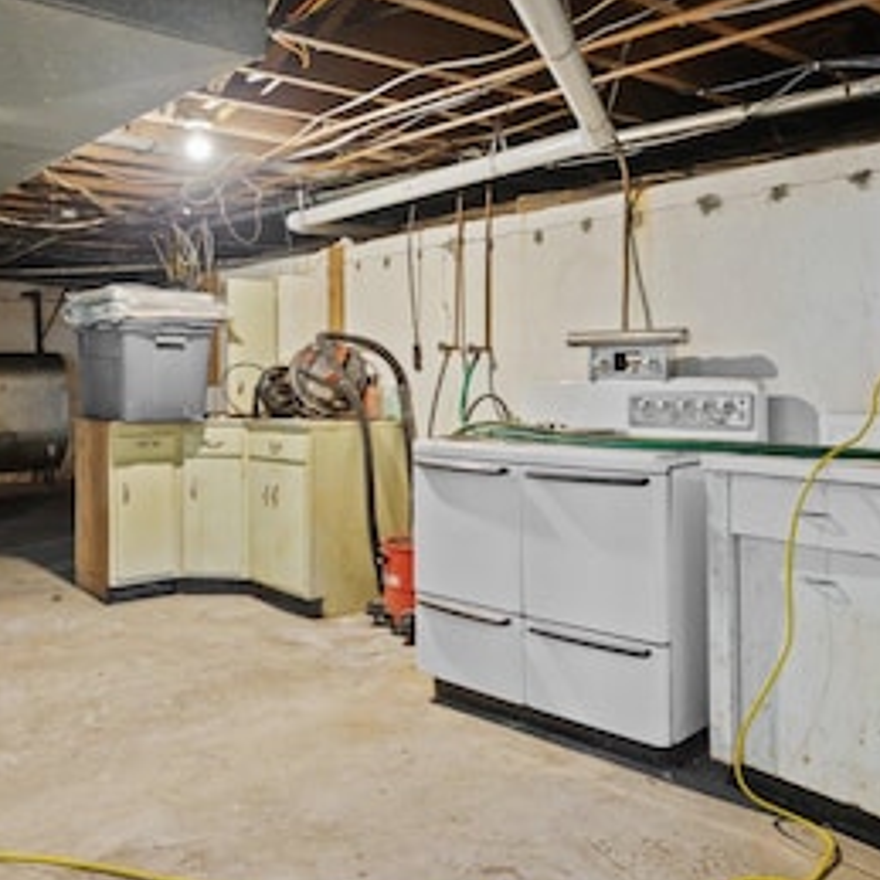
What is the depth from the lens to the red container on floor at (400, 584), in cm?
392.4
